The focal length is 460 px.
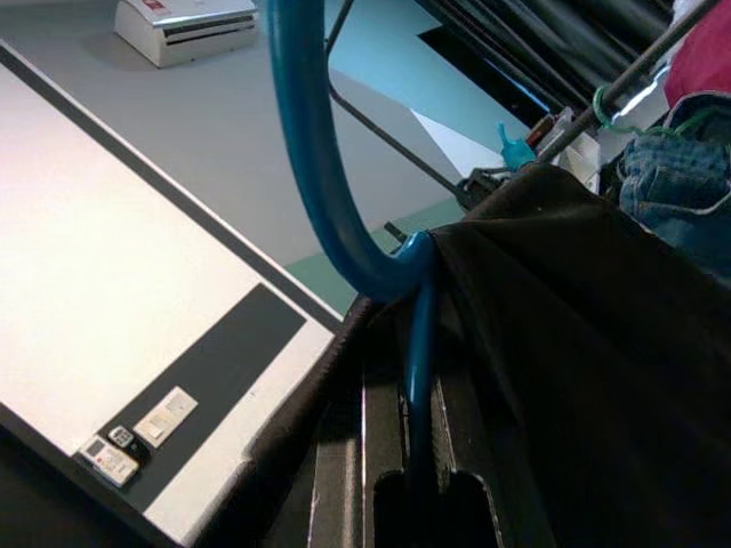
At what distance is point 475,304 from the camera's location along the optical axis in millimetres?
93

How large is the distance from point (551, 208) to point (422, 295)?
0.278ft

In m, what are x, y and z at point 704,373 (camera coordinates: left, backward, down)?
(-0.103, -0.138, 0.034)

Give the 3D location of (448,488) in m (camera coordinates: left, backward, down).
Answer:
(-0.012, -0.062, 0.031)

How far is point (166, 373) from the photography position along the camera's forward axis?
1.24 metres

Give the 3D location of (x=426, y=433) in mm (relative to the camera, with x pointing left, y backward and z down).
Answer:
(-9, -68, 25)

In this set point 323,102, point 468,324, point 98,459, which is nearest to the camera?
point 323,102

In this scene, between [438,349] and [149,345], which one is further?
[149,345]

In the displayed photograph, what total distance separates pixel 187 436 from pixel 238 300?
1.423 feet

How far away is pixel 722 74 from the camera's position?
1.30 meters

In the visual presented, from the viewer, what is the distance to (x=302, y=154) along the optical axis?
0.06 meters

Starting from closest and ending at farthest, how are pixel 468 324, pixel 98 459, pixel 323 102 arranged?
pixel 323 102
pixel 468 324
pixel 98 459

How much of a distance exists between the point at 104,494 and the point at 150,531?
13.1cm

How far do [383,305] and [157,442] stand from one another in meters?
1.25

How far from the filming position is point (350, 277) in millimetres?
68

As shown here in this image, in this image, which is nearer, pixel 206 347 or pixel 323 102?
pixel 323 102

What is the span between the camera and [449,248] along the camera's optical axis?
9.9 cm

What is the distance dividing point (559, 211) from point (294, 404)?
0.351 feet

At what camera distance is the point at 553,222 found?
135mm

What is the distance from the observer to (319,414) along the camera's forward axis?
3.00 inches

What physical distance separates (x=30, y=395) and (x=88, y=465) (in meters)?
0.22

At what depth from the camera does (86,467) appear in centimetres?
104.2

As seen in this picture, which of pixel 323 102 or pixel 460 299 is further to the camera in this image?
pixel 460 299
